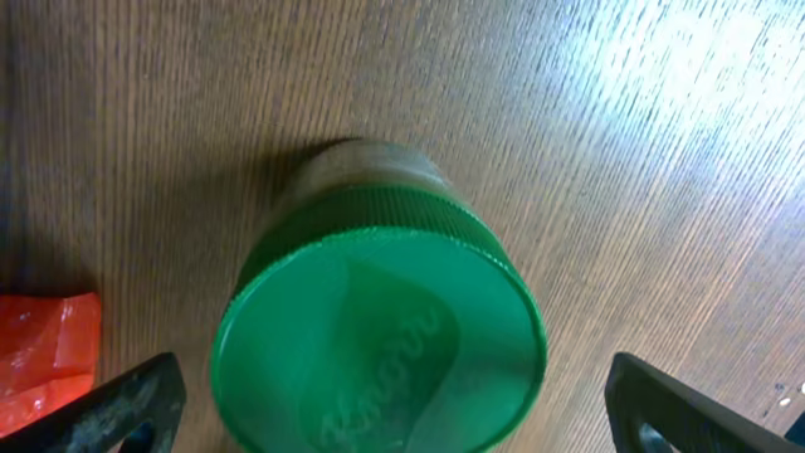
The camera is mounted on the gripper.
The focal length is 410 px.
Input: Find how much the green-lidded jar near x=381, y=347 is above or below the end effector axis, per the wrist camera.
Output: Offset is 0.018m up.
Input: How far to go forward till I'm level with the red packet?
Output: Still 0.042m.
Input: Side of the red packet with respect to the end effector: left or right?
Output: Easy: left.
